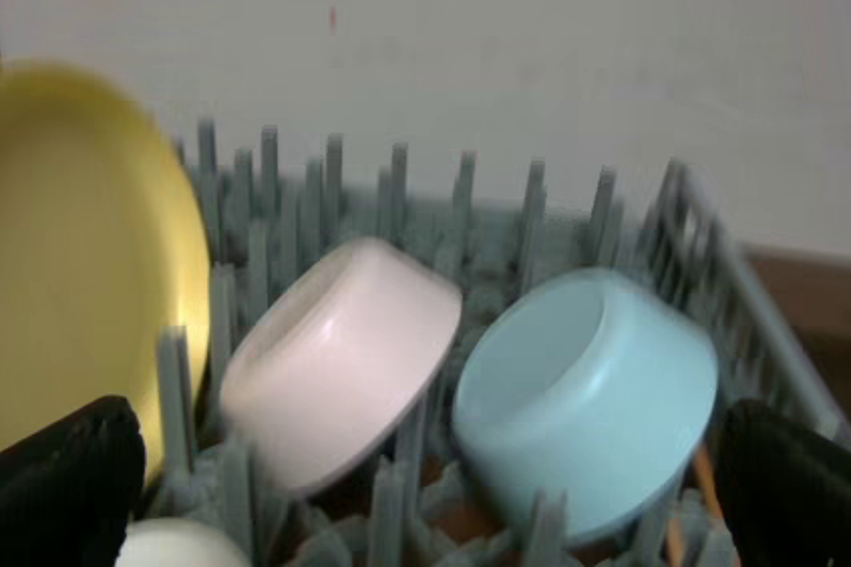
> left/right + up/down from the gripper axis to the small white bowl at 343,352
Left 2.9 cm, down 8.9 cm.
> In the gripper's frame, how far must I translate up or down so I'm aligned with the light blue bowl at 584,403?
Down 9.6 cm.
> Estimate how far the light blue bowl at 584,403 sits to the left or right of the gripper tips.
Right 6.0 cm.
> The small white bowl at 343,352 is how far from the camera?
~25.0 cm.
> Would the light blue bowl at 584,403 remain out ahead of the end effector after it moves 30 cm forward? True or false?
False.
